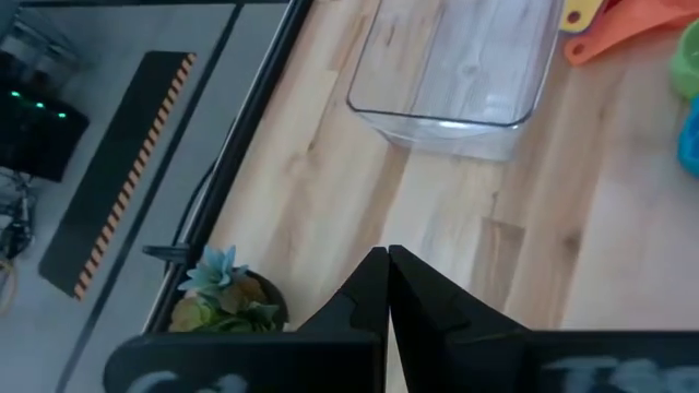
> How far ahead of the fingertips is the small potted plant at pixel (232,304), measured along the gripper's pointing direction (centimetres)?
About 15.6 centimetres.
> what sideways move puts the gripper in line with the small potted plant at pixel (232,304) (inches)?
4.5 inches left.
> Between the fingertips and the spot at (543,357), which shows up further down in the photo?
The spot at (543,357).
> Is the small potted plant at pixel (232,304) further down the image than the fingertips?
Yes.
